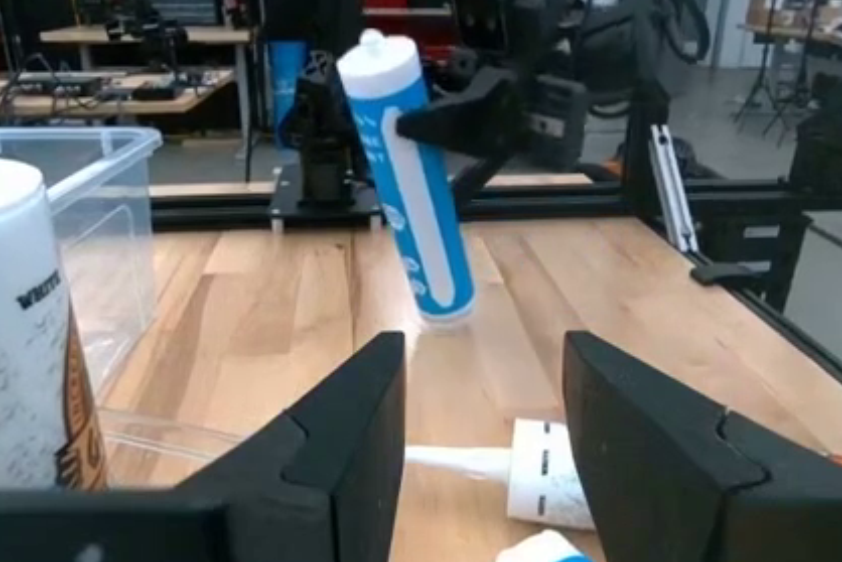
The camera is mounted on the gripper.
The distance from the fingertips to the tube at pixel <419, 206> is 31 cm.
